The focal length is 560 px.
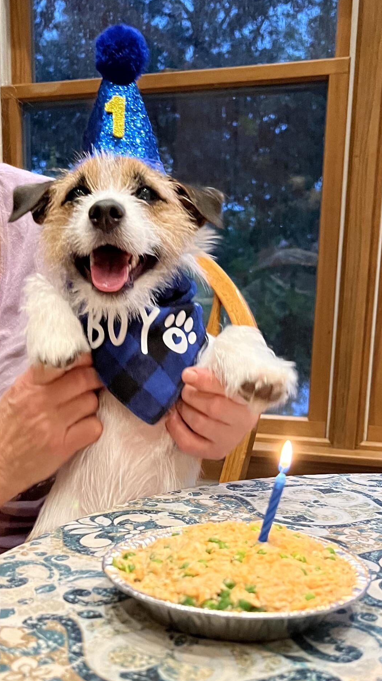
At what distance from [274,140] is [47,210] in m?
1.04

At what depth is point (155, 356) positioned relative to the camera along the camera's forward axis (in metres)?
0.80

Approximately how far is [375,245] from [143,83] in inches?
33.2

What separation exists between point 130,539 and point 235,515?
20 centimetres

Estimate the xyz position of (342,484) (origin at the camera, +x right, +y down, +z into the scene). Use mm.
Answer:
(238, 227, 880)

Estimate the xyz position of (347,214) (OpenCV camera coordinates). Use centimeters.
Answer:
(43, -35, 156)

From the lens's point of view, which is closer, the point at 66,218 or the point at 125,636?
the point at 125,636

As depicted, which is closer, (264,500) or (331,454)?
(264,500)

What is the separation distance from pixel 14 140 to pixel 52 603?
169 centimetres

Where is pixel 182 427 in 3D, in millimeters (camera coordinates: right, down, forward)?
(-12, 128, 826)

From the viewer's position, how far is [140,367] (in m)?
0.78

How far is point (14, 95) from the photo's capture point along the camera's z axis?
71.6 inches

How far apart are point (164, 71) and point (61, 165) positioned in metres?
0.61

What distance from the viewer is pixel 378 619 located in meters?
0.47

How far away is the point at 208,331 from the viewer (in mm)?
1159

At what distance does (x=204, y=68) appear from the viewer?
1688 mm

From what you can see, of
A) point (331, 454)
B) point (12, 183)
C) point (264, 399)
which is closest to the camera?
point (264, 399)

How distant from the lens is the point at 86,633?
43 cm

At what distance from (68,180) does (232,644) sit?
644mm

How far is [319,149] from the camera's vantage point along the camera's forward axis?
1639mm

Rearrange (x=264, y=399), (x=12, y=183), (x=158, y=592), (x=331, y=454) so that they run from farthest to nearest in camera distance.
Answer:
(x=331, y=454), (x=12, y=183), (x=264, y=399), (x=158, y=592)

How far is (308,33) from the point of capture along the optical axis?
161 centimetres

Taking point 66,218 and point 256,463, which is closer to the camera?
point 66,218
